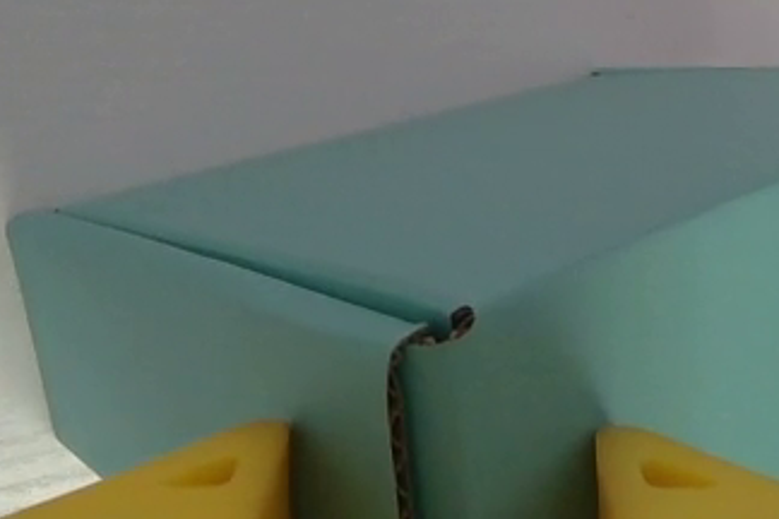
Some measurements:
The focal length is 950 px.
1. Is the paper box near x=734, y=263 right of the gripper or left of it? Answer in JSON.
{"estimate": "right"}
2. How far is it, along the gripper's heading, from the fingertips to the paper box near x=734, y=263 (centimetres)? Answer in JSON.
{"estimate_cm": 2.0}
